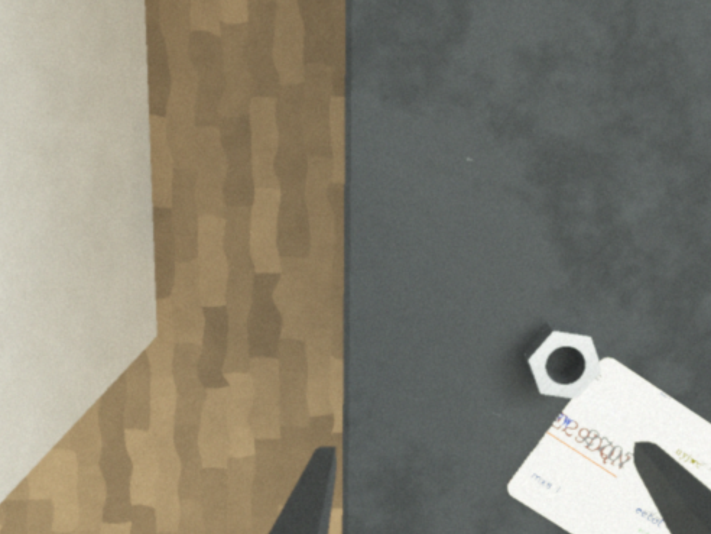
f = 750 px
> Give the depth of the point at x=707, y=162 relative to the camera. Roughly is fine. Tell me briefly.
The point at x=707, y=162 is at a depth of 214 millimeters.
> dist the nut @ x=571, y=376 to the card @ x=612, y=495? Roughly is fine. Use a full sentence.
The Euclidean distance from the nut @ x=571, y=376 to the card @ x=612, y=495 measures 45 millimeters.
> Quick one: depth of the point at x=526, y=188? Roughly is fine. Use a full sentence.
From the look of it, the point at x=526, y=188 is 217 millimeters from the camera.
> Say how much deeper the point at x=223, y=116 sits than the card @ x=612, y=495. Roughly is fine. Use a full sentence.
The difference in camera distance, the point at x=223, y=116 minus the card @ x=612, y=495, is 791 millimeters.
> Estimate depth: the nut @ x=571, y=376. Roughly is fine. Use a full sentence.
From the viewpoint of this photo, the nut @ x=571, y=376 is 223 millimeters away.
> How far off is the point at x=223, y=116 from the point at x=357, y=523? Roughly is fine. Use a full sentence.
distance from the point at x=357, y=523 to the point at x=223, y=116 is roughly 856 millimeters
> The point at x=428, y=288 is how far from the camera? Roughly is fine. Use a full sentence.
From where the picture was taken, the point at x=428, y=288 is about 225 millimeters away.
> what is distance of the point at x=296, y=240 to the camera
Roughly is fine. Use a full sentence.
The point at x=296, y=240 lies at roughly 1063 millimeters from the camera.
